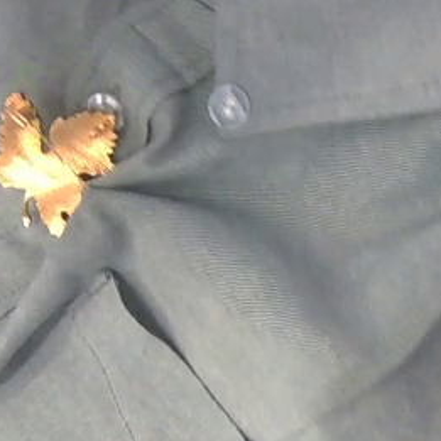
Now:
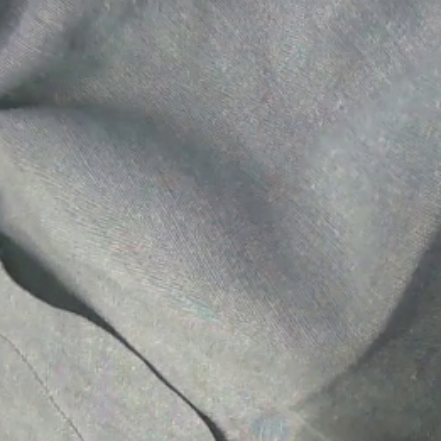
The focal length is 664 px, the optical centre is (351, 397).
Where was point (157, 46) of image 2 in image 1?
[275, 178]
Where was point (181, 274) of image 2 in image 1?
[268, 319]
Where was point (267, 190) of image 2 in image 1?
[330, 277]
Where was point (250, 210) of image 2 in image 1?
[318, 287]
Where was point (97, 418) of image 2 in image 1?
[152, 423]
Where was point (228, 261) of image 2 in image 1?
[301, 316]
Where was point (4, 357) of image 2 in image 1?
[87, 367]
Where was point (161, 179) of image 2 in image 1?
[265, 258]
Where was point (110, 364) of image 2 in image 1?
[176, 382]
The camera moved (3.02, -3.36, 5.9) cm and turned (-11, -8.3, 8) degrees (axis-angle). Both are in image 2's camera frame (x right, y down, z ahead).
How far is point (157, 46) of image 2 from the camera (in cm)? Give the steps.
Same point in image 1: (275, 178)
Lens distortion: too large to triangulate
Depth by eye ≈ 12.5 cm
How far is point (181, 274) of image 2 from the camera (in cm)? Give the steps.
Same point in image 1: (268, 319)
Lens distortion: small
Corrected for the turn = (268, 319) rotated by (11, 8.3, -8) degrees = (344, 193)
Disparity in x = 344 - 181 = 163 px
Pixels from centre = 344 - 351 = -7 px
Depth = (focal length × move right - pixels from centre × move ahead) / disparity = (664 × 3.02 - (-7) × 5.9) / 163 = (2005.28 - (-41.3)) / 163 = 2046.58 / 163 = 12.6 cm
